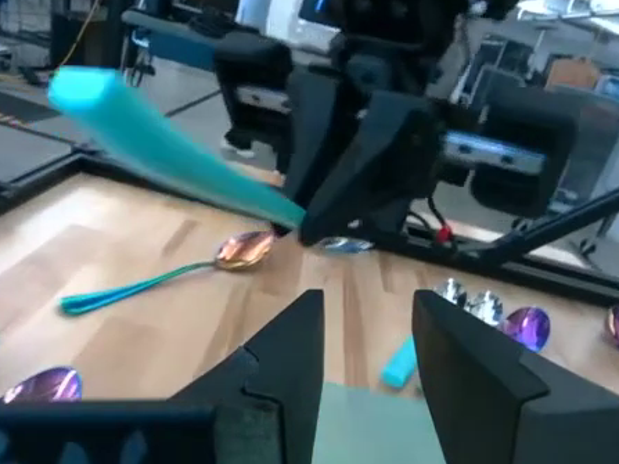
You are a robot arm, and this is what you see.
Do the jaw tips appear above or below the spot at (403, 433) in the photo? Above
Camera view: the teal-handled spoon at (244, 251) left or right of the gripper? Left
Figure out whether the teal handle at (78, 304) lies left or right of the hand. Left
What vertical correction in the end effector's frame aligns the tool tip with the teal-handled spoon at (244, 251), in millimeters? Down: 113 millimeters
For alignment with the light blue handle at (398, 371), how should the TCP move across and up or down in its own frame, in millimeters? Right: 42 millimeters and down: 163 millimeters
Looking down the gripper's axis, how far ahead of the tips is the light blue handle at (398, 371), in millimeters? 188 millimeters
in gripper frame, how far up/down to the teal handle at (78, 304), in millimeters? Down: 103 millimeters
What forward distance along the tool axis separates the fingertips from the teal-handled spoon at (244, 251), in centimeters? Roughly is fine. 30 centimeters
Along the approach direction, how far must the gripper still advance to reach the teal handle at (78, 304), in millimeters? 184 millimeters
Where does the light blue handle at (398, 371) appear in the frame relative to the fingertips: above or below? Below
